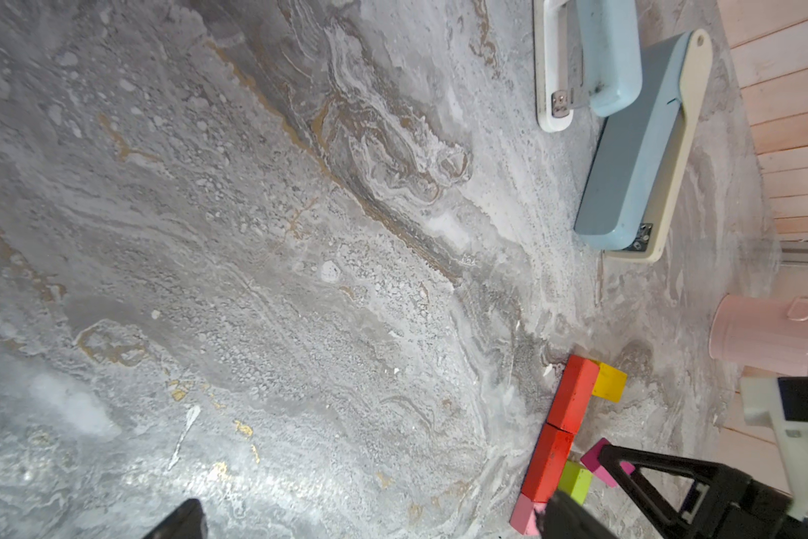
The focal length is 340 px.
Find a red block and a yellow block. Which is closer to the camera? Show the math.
Red block: pixel (573, 397), depth: about 28.4 cm
Yellow block: pixel (576, 476), depth: about 31.6 cm
Comparison: 28.4 < 31.6
Closer to the camera: red block
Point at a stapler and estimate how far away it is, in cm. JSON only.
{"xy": [586, 41], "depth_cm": 18.8}
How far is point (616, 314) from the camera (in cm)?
32.8
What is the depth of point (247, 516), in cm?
17.0
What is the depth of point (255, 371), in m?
0.160
